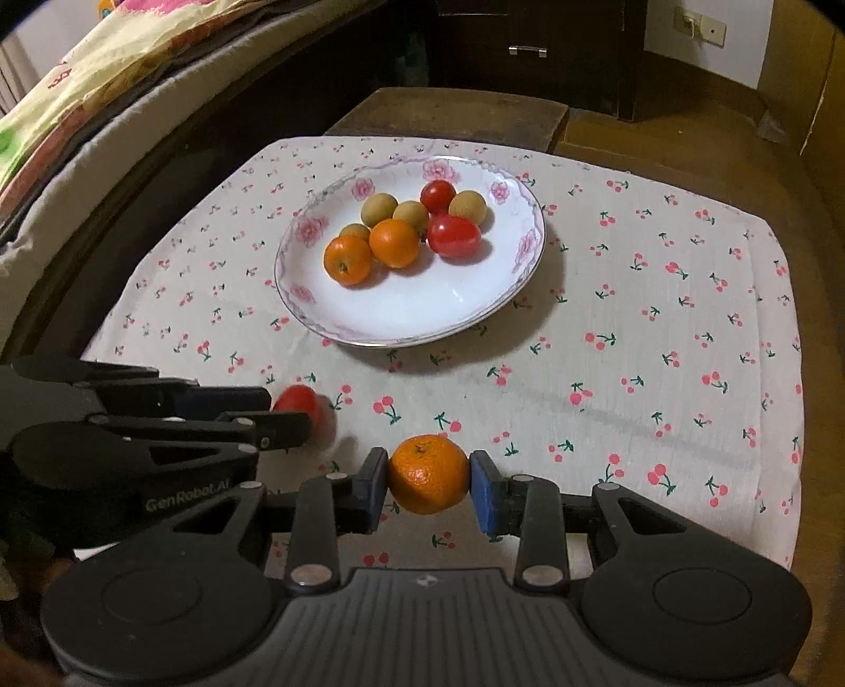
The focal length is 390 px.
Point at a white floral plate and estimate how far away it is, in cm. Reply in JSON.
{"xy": [426, 302], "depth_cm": 25.3}
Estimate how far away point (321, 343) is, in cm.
25.8
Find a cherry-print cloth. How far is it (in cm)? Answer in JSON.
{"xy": [644, 363], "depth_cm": 21.2}
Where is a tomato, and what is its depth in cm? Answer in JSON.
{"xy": [438, 194], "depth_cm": 27.2}
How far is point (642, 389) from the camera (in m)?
0.205
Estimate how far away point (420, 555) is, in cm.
18.8
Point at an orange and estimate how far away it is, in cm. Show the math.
Location: (429, 468)
Edge pixels: (428, 434), (428, 514)
Size in pixels = 514 − 434 = 80 px
Actual size ≈ 2.9 cm
Depth = focal length × actual size / size in pixels = 390 × 2.9 / 80 = 14.1 cm
